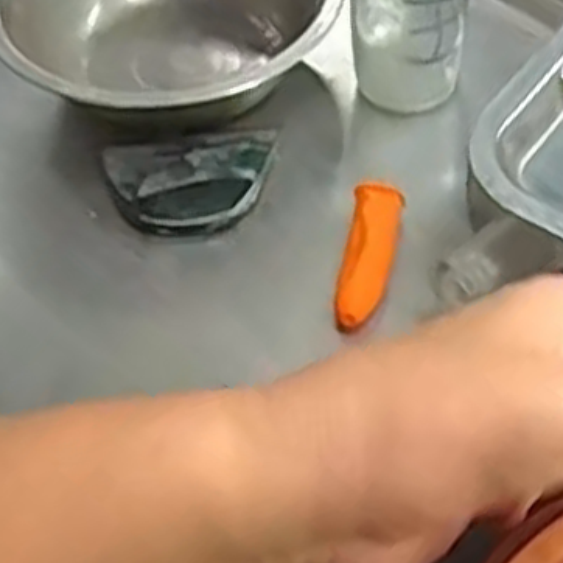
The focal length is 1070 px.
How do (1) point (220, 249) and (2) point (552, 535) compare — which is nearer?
(2) point (552, 535)

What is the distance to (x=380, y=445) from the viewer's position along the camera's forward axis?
0.728 ft

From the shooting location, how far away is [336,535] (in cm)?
23.3

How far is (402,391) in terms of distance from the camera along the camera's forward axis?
0.745 feet

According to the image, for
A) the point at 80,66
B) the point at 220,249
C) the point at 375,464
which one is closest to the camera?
the point at 375,464

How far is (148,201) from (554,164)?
0.180 meters

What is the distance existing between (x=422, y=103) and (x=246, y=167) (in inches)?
3.65

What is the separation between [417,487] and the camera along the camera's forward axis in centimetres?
22.4

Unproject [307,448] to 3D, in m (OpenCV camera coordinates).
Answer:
(0.005, 0.036, 0.227)

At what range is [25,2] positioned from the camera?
0.538 meters

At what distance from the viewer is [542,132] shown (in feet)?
1.411

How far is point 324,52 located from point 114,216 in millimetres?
148

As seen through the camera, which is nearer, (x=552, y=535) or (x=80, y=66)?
(x=552, y=535)

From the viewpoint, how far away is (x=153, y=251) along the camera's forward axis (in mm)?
483

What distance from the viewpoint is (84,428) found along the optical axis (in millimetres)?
238

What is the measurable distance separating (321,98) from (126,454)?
1.064 ft

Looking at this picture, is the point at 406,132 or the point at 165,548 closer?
the point at 165,548

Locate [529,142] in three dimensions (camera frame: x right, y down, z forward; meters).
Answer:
(0.100, -0.056, 0.427)

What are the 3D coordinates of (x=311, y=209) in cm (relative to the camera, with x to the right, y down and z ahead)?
(1.4, -3.2, 48.7)

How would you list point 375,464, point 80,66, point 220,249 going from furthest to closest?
point 80,66 > point 220,249 > point 375,464

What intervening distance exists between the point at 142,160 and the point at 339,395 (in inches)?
11.51

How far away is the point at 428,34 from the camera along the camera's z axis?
1.572ft

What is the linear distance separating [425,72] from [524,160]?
10.5 centimetres
